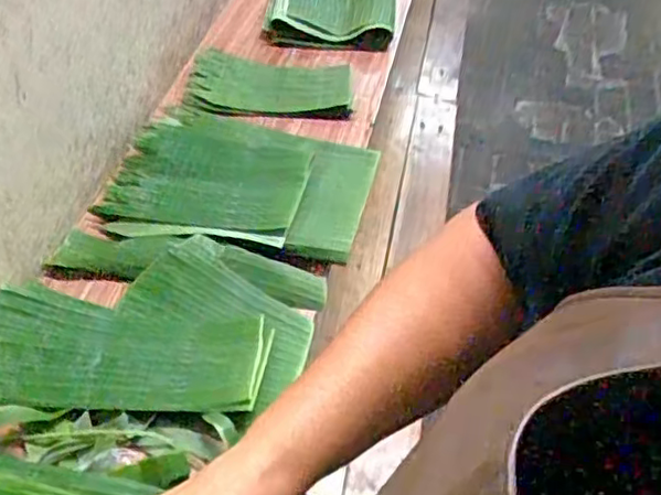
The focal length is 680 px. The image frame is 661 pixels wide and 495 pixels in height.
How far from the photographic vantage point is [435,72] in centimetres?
156.7

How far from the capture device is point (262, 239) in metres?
0.772

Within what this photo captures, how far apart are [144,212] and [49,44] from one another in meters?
0.226

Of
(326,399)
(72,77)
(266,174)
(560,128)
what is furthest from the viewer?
(560,128)

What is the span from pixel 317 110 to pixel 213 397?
463mm

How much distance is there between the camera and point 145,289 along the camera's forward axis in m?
0.736

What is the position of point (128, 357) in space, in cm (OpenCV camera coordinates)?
(-20.5, 11.2, 68.3)

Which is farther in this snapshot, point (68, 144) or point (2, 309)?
point (68, 144)

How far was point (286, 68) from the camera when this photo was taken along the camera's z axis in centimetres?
104.6

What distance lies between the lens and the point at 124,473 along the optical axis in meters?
0.597

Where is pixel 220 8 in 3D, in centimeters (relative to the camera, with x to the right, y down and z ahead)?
(-18.0, -39.4, 108.7)

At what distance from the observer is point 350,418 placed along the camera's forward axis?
0.378 m

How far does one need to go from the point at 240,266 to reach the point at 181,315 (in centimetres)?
8.6

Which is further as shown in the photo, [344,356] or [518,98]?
[518,98]

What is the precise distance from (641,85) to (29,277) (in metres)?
2.175

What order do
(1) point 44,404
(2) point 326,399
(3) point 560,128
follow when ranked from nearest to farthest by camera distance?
(2) point 326,399 → (1) point 44,404 → (3) point 560,128

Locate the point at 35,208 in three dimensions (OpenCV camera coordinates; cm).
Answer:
(-32.3, -4.1, 71.5)

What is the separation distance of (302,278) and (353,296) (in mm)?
404

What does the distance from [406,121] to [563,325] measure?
1.248 meters

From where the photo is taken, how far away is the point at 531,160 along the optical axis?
7.048 feet

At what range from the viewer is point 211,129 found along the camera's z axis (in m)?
0.912

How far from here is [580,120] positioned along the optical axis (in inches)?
84.33
